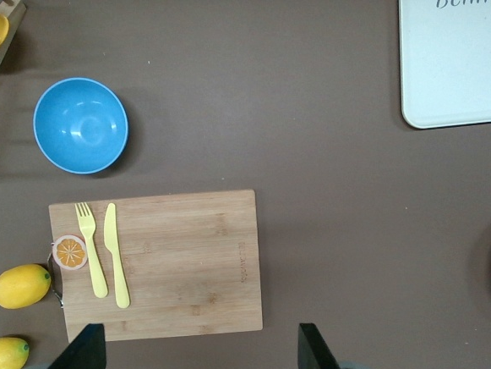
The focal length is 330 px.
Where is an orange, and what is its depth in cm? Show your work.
Pixel: (69, 251)
Edges: (52, 252), (86, 252)
Size in pixels = 86 - 52 = 34 px
True size ≈ 5.5 cm
Distance = focal length × true size / size in pixels = 330 × 5.5 / 34 = 53.4 cm
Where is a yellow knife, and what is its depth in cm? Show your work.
Pixel: (111, 223)
Edges: (107, 207), (123, 307)
Size in pixels = √((123 - 107)² + (307 - 207)²) = 101 px
True size ≈ 16.8 cm
Distance = focal length × true size / size in pixels = 330 × 16.8 / 101 = 54.9 cm
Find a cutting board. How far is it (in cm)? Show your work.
Pixel: (189, 245)
Edges: (62, 273), (258, 259)
Size in pixels = √((258 - 62)² + (273 - 259)²) = 196 px
True size ≈ 32.2 cm
Distance = focal length × true size / size in pixels = 330 × 32.2 / 196 = 54.2 cm
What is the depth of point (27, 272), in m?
0.51
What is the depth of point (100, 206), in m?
0.52
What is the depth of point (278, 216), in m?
0.54
